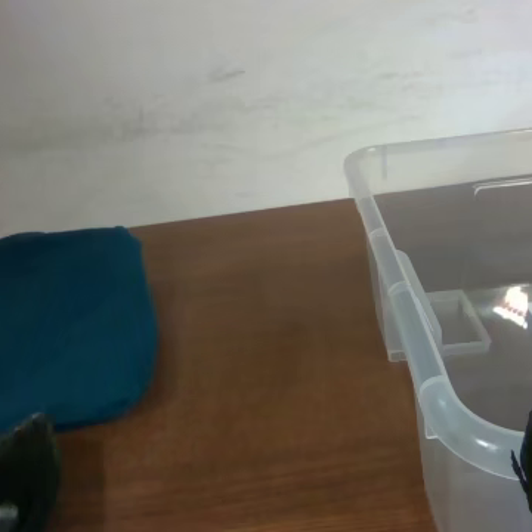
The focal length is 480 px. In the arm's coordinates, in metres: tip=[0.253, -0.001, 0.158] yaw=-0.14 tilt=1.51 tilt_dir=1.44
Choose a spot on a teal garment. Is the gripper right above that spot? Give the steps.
Teal garment: pixel (42, 345)
Where the gripper would land: below the image
Error right in the image ~ -0.204 m
Error up in the image ~ 0.215 m
Image right, in the arm's axes = (cos(yaw), sin(yaw)) = (cos(-0.14), sin(-0.14)) = (0.990, -0.140)
Image up, in the arm's axes = (-sin(yaw), cos(yaw)) = (0.140, 0.990)
Move = error right * image right + error up * image up = -0.204 * (0.990, -0.140) + 0.215 * (0.140, 0.990) = (-0.172, 0.241) m
Target = tip + move = (0.253, -0.001) + (-0.172, 0.241) = (0.081, 0.240) m
Distance to move = sqrt((-0.172)**2 + 0.241**2) = 0.296 m
Lined up (within 0.02 m)? 0.296 >= 0.02, so no
